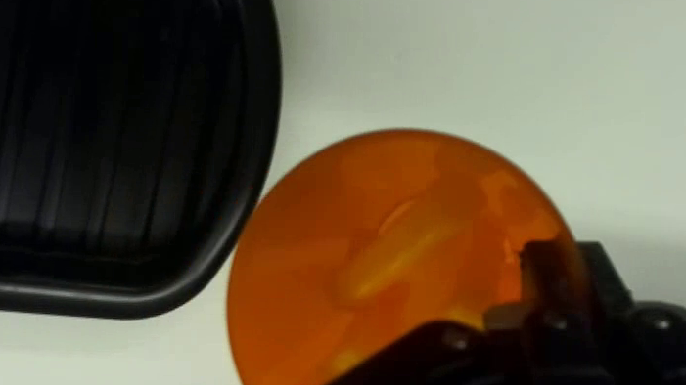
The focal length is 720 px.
Estimate depth: point (596, 266). Roughly is fine. Reply in plain English.
Point (596, 266) sits about 15 cm away.

Estimate depth: point (251, 26). Roughly is fine. Reply in plain English.
Point (251, 26) sits about 29 cm away.

Estimate depth: point (166, 105). Roughly is fine. Reply in plain English.
Point (166, 105) sits about 31 cm away.

Estimate depth: point (326, 266). Roughly is fine. Reply in plain English.
Point (326, 266) sits about 19 cm away.

